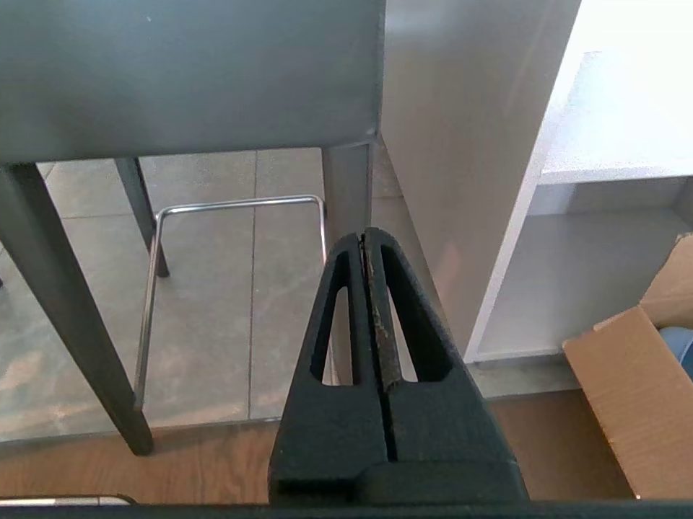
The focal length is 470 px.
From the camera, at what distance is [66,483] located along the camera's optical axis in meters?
0.69

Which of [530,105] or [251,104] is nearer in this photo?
[251,104]

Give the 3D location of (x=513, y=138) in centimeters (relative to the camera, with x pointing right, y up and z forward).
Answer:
(18.2, 13.3, 51.6)

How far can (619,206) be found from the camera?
99.0cm

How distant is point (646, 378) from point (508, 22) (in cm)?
48.0

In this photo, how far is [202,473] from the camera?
707 millimetres

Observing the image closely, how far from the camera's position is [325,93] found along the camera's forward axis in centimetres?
37.5

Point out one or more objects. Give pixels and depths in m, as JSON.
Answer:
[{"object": "white side panel", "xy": [462, 143], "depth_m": 0.672}, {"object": "cardboard box", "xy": [657, 375], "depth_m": 0.615}]

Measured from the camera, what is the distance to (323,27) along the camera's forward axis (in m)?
0.34

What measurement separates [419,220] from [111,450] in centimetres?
69.0

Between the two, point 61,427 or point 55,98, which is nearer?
point 55,98

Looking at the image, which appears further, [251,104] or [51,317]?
[51,317]

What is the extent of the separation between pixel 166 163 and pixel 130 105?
104.7cm

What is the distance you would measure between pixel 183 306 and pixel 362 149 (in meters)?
0.66

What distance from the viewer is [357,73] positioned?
36.9cm

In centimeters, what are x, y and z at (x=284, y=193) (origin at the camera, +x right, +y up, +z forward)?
(-16.5, 17.5, 123.4)

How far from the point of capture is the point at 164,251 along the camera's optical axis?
3.495 feet

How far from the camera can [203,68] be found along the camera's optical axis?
349 mm
